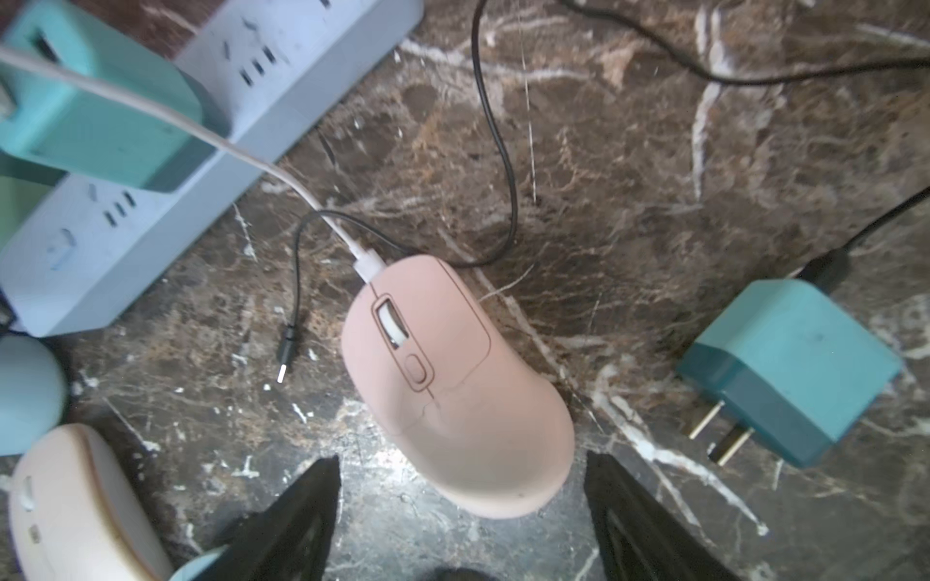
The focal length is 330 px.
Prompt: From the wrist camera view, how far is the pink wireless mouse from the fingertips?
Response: The gap from the gripper tips to the pink wireless mouse is around 1.0 in.

